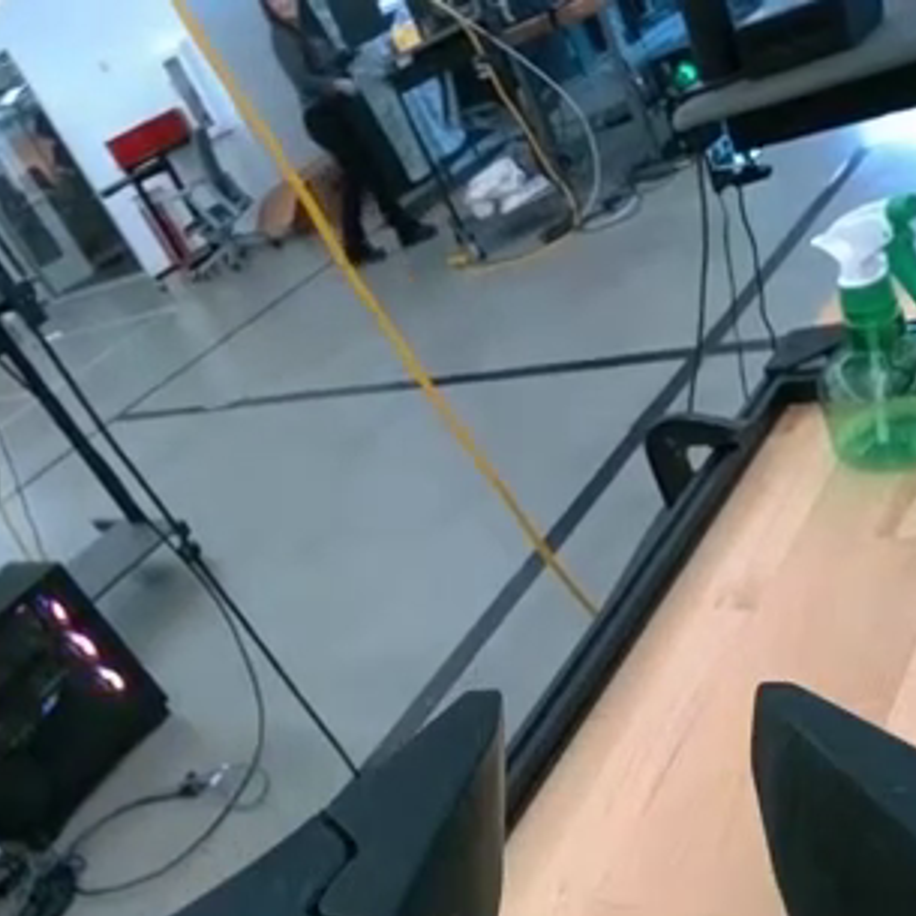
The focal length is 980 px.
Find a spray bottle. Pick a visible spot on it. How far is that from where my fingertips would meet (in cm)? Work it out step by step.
Where the fingertips would meet: pixel (621, 720), depth ≈ 11.0 cm
Spray bottle: pixel (893, 376), depth ≈ 59.8 cm
Forward = object depth - fingertip depth = 59.8 - 11.0 = 48.8 cm
Right of the fingertips ≈ 21.3 cm
Down from the fingertips ≈ -12.6 cm
Distance = √(forward² + right² + down²) = √(48.8² + 21.3² + (-12.6)²) = 54.7 cm
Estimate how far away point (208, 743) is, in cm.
234.0
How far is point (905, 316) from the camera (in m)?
0.64
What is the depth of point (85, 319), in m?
6.35
